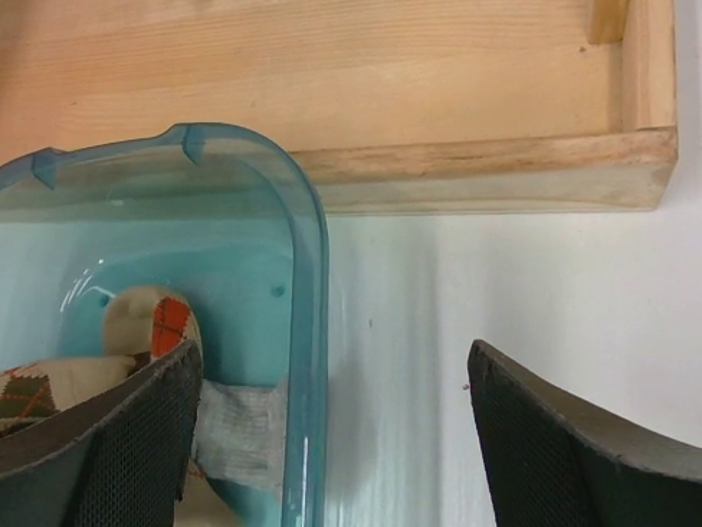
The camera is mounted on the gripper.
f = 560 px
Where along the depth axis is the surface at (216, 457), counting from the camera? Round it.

11in.

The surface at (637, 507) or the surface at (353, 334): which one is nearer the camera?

The surface at (637, 507).

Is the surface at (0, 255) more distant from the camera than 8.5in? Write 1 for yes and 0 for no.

1

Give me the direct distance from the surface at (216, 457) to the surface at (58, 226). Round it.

8in.

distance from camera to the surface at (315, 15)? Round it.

15in.

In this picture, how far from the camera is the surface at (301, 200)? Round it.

10in.

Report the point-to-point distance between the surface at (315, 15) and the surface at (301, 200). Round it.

8in.

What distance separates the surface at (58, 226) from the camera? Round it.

15in.

